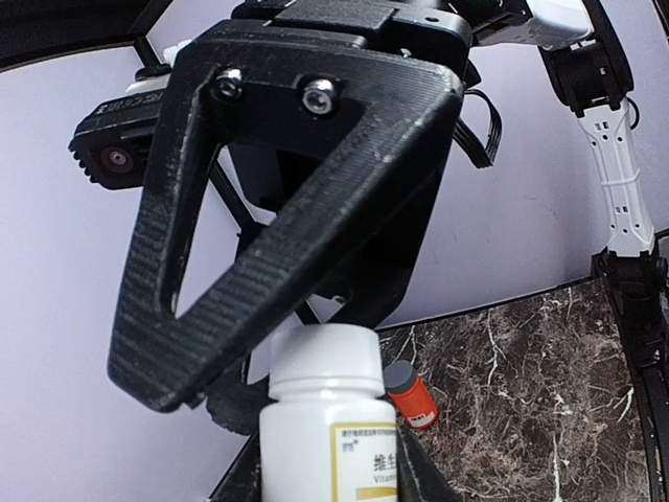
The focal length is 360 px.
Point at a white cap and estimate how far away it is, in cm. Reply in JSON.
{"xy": [324, 355], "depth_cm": 7.6}
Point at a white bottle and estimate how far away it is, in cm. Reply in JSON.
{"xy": [328, 441], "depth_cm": 6.4}
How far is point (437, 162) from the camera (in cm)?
6.6
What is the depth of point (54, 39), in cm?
159.2
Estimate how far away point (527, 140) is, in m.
0.548
